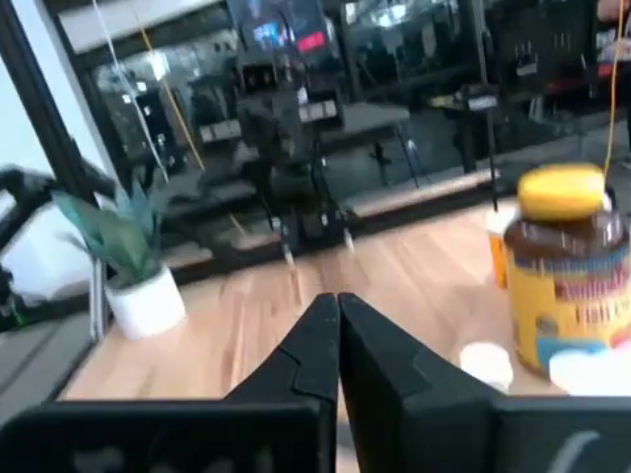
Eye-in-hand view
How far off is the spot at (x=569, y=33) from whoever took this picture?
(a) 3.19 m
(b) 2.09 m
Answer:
(b)
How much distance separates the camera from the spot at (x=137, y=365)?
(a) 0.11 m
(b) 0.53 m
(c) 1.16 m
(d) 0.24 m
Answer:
(b)
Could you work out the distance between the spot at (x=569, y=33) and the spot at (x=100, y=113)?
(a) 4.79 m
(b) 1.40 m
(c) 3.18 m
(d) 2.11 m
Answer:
(c)
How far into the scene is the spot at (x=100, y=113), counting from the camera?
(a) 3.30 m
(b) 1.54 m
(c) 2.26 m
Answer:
(a)
